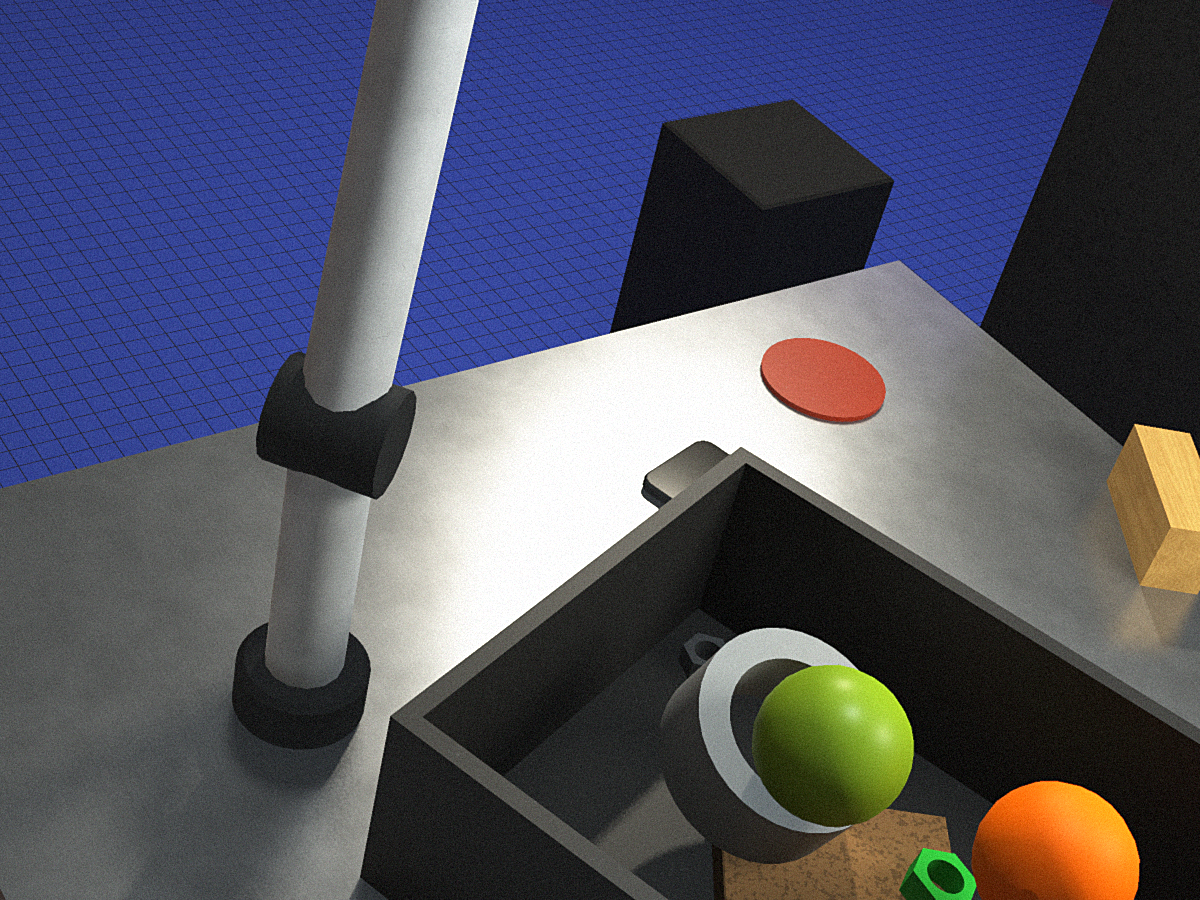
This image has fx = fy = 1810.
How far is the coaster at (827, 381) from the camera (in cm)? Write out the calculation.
Physical size ≈ 9.2 cm
Opposite edges: (762, 359), (883, 400)
Size in pixels = sqrt((883 - 762)^2 + (400 - 359)^2) = 128 px
Distance from the camera = focal length * physical size / size in pixels = 1810 * 9.2 / 128 = 130.1 cm
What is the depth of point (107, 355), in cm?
244.8
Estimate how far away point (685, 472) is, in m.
1.189
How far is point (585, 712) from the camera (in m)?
1.015
